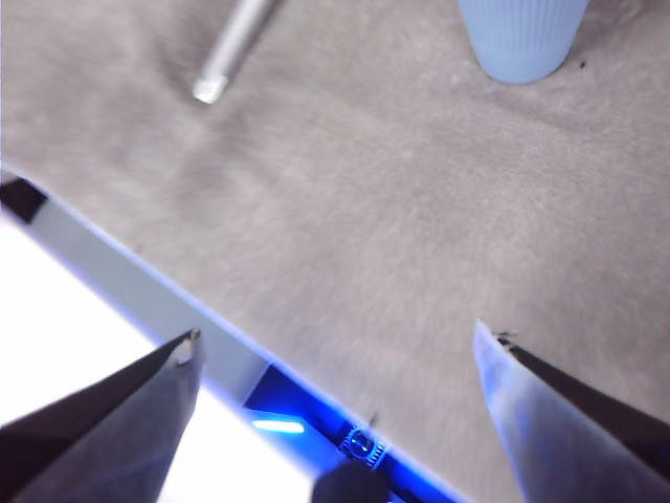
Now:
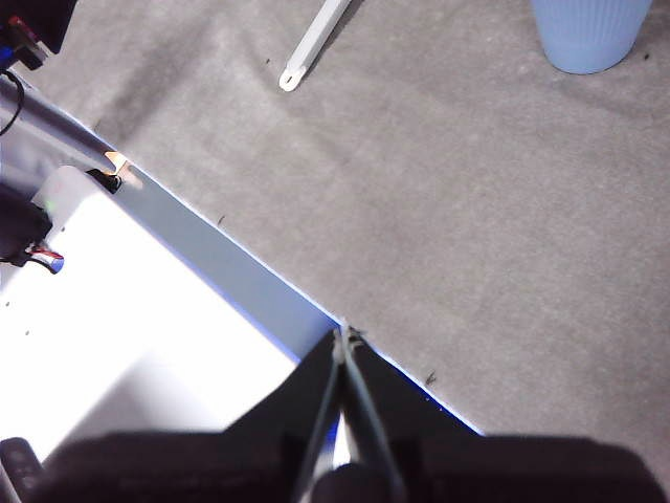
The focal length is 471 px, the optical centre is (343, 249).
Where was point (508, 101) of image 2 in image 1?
[442, 114]
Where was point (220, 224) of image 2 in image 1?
[139, 254]
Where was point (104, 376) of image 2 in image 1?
hidden
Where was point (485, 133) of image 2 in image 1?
[419, 149]
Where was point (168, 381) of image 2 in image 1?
hidden
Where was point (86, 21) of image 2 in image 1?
out of view
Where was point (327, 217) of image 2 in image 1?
[256, 244]
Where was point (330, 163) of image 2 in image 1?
[257, 184]
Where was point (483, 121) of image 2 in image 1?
[417, 135]
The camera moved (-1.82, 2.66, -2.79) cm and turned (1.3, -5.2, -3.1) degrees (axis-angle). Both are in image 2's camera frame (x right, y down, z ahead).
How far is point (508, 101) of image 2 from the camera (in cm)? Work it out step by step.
In image 1: (442, 114)
Lens distortion: small
Without the rotation = (442, 114) rotated by (-1.3, 5.2, 3.1) degrees = (494, 129)
Shift in y = 129 - 101 = 28 px
Pixels from centre = 129 - 249 = -120 px
Depth = (focal length · move down - pixels from centre · move ahead) / shift = (471 · 2.66 - (-120) · (-2.79)) / 28 = (1252.86 - 334.8) / 28 = 918.06 / 28 = 32.8 cm
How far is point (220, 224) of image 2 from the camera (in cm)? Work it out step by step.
In image 1: (139, 254)
Lens distortion: small
Without the rotation = (139, 254) rotated by (-1.3, 5.2, 3.1) degrees = (188, 255)
Shift in x = 188 - 220 = -32 px
Pixels from centre = 188 - 343 = -155 px
Depth = (focal length · move right - pixels from centre · move ahead) / shift = (471 · (-1.82) - (-155) · (-2.79)) / (-32) = (-857.22 - 432.45) / (-32) = -1289.67 / (-32) = 40.3 cm
